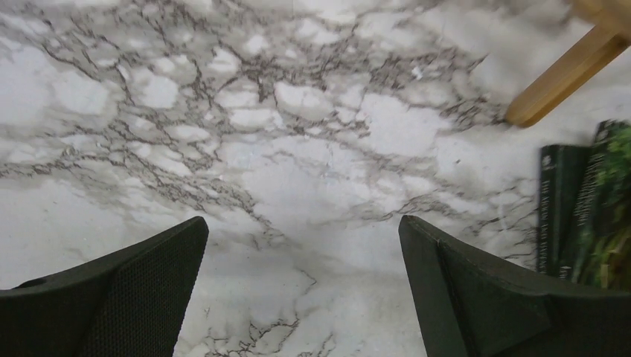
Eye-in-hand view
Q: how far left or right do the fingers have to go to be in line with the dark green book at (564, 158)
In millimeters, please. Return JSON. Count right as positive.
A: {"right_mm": 178}
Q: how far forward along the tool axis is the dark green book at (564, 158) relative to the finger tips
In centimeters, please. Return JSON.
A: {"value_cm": 7.2}
